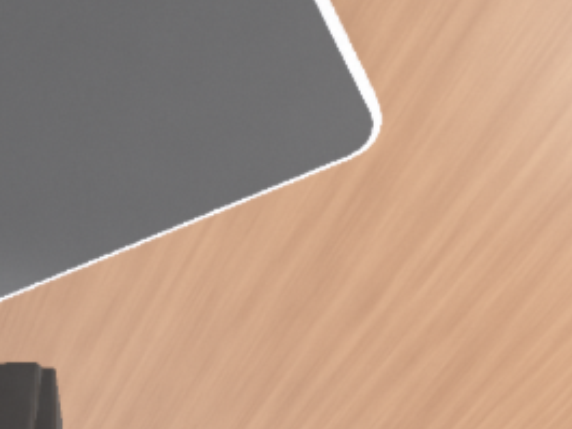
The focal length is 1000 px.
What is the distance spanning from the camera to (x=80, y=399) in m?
0.282

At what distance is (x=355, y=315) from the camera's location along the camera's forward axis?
27.0 centimetres

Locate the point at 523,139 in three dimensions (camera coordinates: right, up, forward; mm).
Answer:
(54, 18, 238)

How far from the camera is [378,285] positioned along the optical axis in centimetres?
26.4

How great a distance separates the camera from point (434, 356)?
28.3 cm

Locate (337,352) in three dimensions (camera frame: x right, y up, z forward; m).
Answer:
(0.014, -0.037, 0.279)

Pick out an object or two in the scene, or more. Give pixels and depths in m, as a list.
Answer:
- phone (33,117): 0.212 m

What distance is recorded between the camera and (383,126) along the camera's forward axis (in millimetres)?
232

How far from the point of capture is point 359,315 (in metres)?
0.270

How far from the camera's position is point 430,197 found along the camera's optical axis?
0.247 m

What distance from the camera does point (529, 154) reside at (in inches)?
9.49
